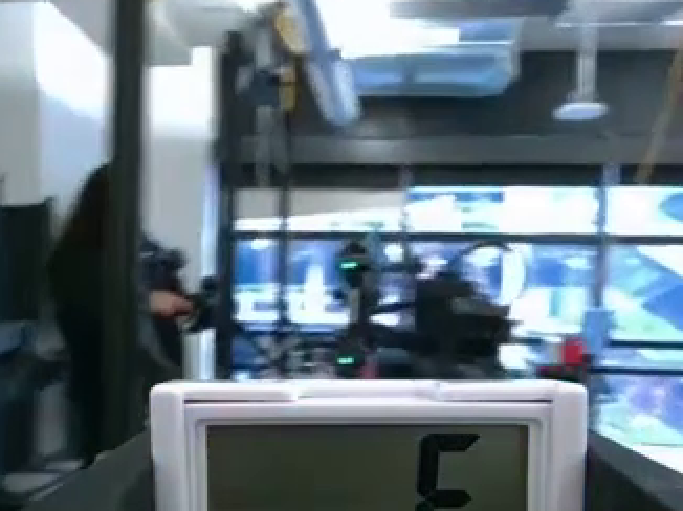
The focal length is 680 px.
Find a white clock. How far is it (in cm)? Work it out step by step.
Location: (371, 501)
Endpoints: (156, 503), (581, 503)
Span in the image = 581 - 156 = 425 px
True span: about 6.0 cm
Depth = focal length * true span / span in the image = 680 * 6.0 / 425 = 9.6 cm
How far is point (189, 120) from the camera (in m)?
3.83
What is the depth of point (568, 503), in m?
0.09
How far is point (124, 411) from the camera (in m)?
0.79
